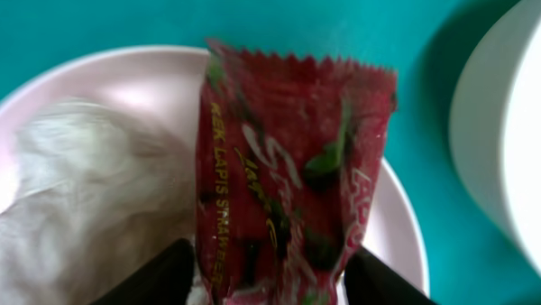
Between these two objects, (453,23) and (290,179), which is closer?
(290,179)

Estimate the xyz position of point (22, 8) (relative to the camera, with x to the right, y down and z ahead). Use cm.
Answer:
(-9.9, -5.7, 11.5)

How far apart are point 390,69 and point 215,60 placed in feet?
0.257

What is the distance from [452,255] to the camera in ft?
0.416

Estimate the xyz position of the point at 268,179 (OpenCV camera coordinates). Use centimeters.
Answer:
(-0.1, 0.6, 6.8)

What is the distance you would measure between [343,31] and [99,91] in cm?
9.6

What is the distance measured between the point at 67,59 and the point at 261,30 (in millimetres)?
80

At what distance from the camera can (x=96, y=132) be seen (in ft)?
0.363

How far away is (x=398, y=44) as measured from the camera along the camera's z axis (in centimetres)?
11.2

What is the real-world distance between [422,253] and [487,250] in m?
0.043

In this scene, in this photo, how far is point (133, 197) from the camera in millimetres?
116

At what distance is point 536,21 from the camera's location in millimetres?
67

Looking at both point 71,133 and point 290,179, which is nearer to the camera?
point 290,179

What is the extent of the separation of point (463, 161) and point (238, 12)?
0.100 meters

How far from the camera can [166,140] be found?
11.4 centimetres

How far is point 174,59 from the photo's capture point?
99mm

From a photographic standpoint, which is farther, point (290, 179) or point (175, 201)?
point (175, 201)

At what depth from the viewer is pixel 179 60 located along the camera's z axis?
0.099m

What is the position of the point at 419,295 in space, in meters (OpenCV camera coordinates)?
(0.031, 0.030, 0.061)

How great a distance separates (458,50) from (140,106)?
12.5cm

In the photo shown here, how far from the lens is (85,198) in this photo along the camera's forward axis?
0.115 meters
